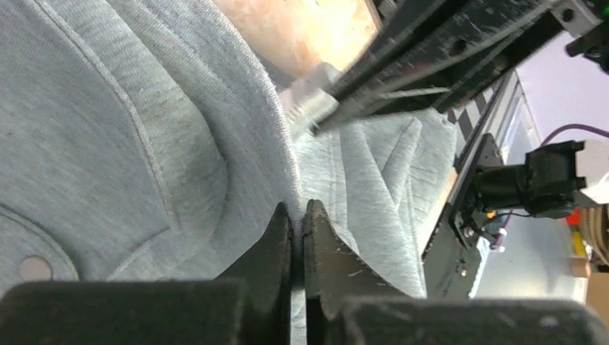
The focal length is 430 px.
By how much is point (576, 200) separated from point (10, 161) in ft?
1.84

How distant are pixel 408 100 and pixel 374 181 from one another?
140 millimetres

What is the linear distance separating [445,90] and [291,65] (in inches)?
6.90

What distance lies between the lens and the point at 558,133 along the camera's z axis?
2.736ft

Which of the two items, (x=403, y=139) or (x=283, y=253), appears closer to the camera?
(x=283, y=253)

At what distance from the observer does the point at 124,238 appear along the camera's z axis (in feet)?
0.65

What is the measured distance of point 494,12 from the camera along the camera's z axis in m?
0.18

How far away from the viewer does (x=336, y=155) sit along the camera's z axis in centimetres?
38.1

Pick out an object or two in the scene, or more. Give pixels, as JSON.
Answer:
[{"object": "jacket", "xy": [73, 107]}]

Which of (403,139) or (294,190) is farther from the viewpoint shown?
(403,139)

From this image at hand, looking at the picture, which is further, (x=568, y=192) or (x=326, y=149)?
(x=568, y=192)

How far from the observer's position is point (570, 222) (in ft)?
3.14

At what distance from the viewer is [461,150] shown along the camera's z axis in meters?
0.56

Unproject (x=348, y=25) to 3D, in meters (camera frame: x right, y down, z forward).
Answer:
(0.046, -0.153, 0.440)

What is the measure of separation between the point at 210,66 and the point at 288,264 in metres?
0.07

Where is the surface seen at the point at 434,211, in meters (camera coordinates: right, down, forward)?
(0.162, 0.048, 0.534)

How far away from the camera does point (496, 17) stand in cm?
17.9

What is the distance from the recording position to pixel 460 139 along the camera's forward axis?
0.56 metres
